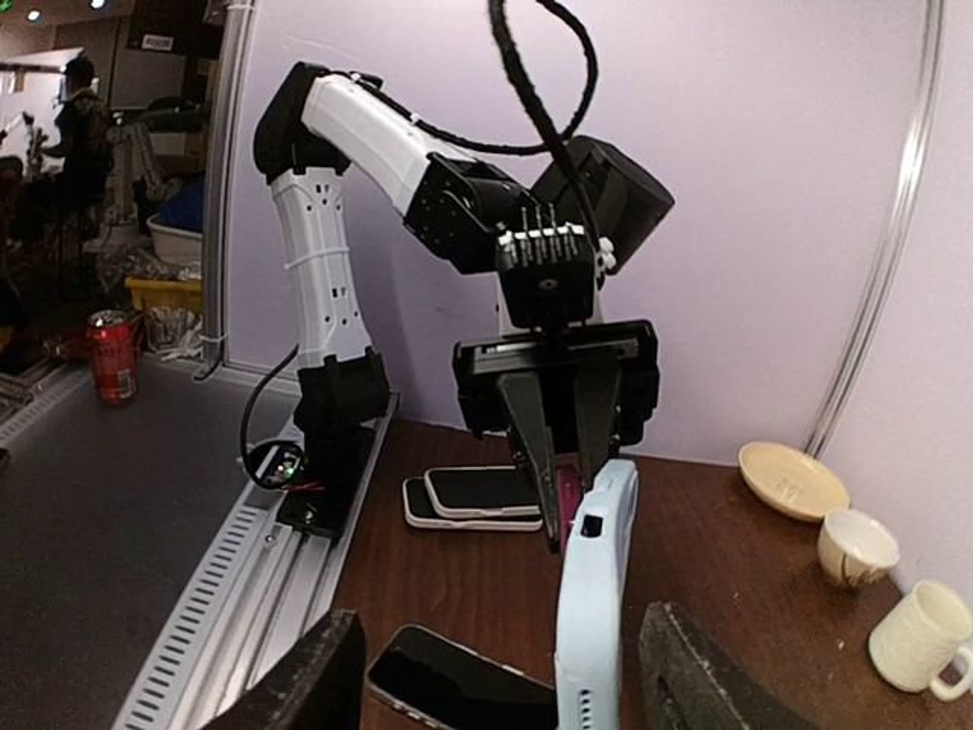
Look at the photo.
fingertips to the phone located at 431,677, forward component along the approach axis only?
Answer:
6.1 in
In order to align with the phone located at 431,677, should the arm translate left or right?
Answer:
left
Which way, up or down in its own camera frame, should the end effector shift to point directly at the phone located at 431,677?
Answer:
down
